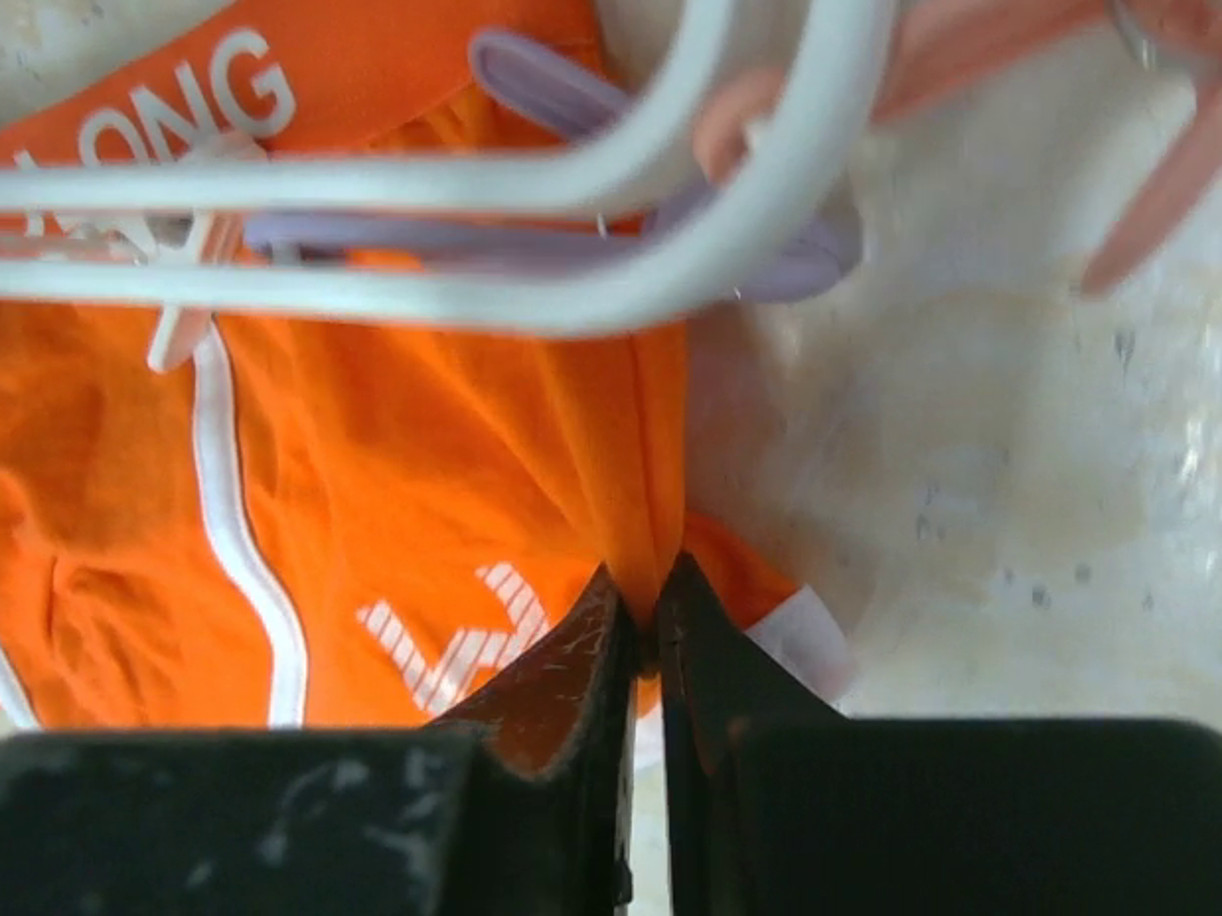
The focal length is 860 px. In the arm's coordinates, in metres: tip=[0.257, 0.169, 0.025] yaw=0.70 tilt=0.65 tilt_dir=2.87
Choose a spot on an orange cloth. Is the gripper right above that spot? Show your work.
Orange cloth: pixel (273, 535)
Going straight down, the gripper lands at: (683, 535)
Offset right in the image ≈ -0.091 m
Offset up in the image ≈ -0.012 m
Image right, in the arm's axes = (cos(yaw), sin(yaw)) = (cos(0.70), sin(0.70)) = (0.765, 0.644)
Image up, in the arm's axes = (-sin(yaw), cos(yaw)) = (-0.644, 0.765)
Move = offset right · image right + offset up · image up = -0.091 · (0.765, 0.644) + (-0.012) · (-0.644, 0.765) = (-0.062, -0.068) m
New position = tip + move = (0.257, 0.169) + (-0.062, -0.068) = (0.195, 0.101) m
Distance to move = √((-0.062)² + (-0.068)²) = 0.092 m
Lined up (within 0.02 m)? 0.092 ≥ 0.02, so no
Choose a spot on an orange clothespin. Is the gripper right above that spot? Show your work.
Orange clothespin: pixel (1215, 22)
Going straight down, the gripper lands at: (683, 535)
Offset right in the image ≈ 0.070 m
Offset up in the image ≈ 0.083 m
Image right, in the arm's axes = (cos(yaw), sin(yaw)) = (cos(0.70), sin(0.70)) = (0.765, 0.644)
Image up, in the arm's axes = (-sin(yaw), cos(yaw)) = (-0.644, 0.765)
Move = offset right · image right + offset up · image up = 0.070 · (0.765, 0.644) + 0.083 · (-0.644, 0.765) = (0.000, 0.109) m
New position = tip + move = (0.257, 0.169) + (0.000, 0.109) = (0.257, 0.278) m
Distance to move = √(0.000² + 0.109²) = 0.109 m
Lined up (within 0.02 m)? 0.109 ≥ 0.02, so no
